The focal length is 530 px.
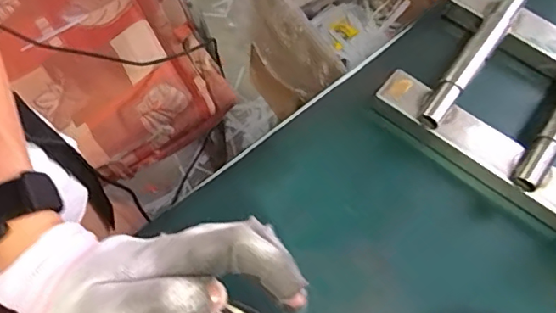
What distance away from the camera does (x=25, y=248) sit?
0.267m

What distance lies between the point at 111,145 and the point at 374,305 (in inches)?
16.95

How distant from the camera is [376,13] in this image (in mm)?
1221

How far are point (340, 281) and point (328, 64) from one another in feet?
1.622

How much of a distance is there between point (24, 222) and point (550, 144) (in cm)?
40.8

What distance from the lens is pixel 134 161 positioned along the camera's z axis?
2.469 ft

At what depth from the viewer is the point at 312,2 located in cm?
99.9

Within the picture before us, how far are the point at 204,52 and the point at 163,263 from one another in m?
0.541

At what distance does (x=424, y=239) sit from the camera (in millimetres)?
463

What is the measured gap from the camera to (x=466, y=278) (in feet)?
1.488

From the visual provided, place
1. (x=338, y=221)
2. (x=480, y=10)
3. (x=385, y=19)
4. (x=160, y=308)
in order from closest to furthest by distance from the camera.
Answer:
(x=160, y=308) → (x=338, y=221) → (x=480, y=10) → (x=385, y=19)

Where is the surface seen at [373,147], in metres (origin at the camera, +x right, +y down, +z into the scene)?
(0.087, -0.009, 0.497)

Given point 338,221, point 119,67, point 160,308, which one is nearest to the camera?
point 160,308

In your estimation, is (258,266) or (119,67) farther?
(119,67)

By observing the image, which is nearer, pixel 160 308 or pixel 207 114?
pixel 160 308

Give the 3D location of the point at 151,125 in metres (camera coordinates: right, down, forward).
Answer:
(-0.175, -0.043, 0.718)

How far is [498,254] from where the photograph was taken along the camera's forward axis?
46.6 centimetres

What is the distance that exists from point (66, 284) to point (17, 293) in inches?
1.19

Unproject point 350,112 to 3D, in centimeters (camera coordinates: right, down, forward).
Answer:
(6.9, -4.3, 51.5)

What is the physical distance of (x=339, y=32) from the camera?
1190 millimetres

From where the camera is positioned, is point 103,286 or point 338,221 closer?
point 103,286

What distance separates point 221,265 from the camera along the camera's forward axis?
255mm

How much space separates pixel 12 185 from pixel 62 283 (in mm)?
58
